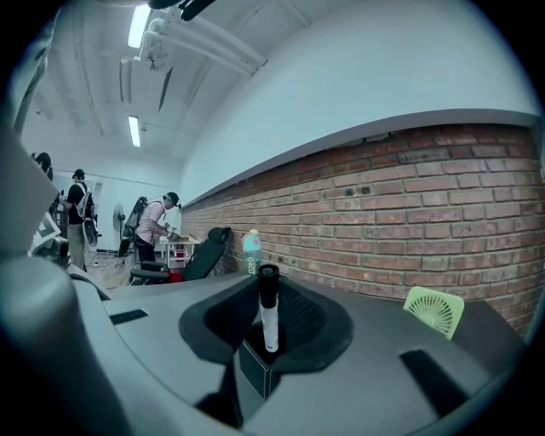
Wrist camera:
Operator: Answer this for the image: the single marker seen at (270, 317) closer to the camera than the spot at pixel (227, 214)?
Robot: yes
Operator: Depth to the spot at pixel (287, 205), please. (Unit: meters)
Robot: Close to 0.769 meters.
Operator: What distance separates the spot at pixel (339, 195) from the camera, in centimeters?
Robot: About 56.2 centimeters.
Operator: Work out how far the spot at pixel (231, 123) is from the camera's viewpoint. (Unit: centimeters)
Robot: Looks like 121.1 centimeters.
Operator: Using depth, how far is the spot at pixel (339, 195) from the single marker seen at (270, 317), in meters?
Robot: Somewhere around 0.587 meters.
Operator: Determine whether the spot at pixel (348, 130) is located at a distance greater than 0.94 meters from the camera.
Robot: no
